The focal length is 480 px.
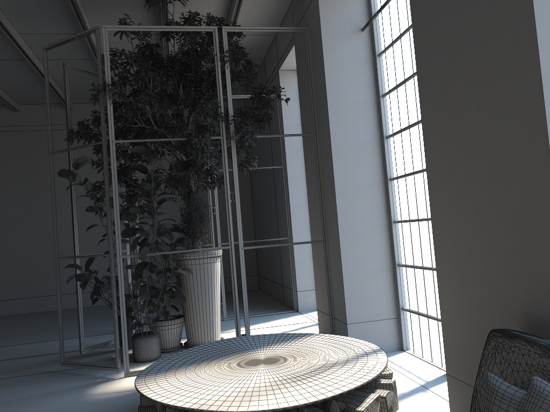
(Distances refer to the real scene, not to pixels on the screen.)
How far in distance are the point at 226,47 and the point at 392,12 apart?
5.49 ft

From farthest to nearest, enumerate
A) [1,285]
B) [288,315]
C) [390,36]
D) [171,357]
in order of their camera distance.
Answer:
[1,285] > [288,315] > [390,36] > [171,357]

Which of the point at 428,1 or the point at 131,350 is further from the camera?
the point at 131,350

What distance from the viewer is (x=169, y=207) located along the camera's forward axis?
10.4 meters

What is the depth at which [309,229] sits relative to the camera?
737 centimetres

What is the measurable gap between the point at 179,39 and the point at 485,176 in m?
3.99

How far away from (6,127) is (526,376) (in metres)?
10.6

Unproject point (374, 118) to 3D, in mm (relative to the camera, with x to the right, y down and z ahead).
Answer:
(1000, -881, 4779)

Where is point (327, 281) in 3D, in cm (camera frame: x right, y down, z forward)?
(55, 79, 496)

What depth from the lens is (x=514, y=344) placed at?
6.61ft

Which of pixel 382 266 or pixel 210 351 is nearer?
pixel 210 351

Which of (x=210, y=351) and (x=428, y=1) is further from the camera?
(x=210, y=351)

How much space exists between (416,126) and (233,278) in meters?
2.26

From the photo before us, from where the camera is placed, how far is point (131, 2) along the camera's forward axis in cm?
609

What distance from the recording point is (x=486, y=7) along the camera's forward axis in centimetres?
231

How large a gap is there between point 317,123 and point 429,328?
2.31 m

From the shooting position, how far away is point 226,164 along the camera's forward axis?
4.82m

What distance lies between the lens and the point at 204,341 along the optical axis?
542 centimetres

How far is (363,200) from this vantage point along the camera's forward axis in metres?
4.69

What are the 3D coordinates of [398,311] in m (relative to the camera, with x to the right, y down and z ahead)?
(1.21, 1.03, 4.67)

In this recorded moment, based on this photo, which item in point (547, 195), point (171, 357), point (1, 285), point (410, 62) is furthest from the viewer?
point (1, 285)

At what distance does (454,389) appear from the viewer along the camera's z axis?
281 centimetres

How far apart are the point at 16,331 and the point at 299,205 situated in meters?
4.91
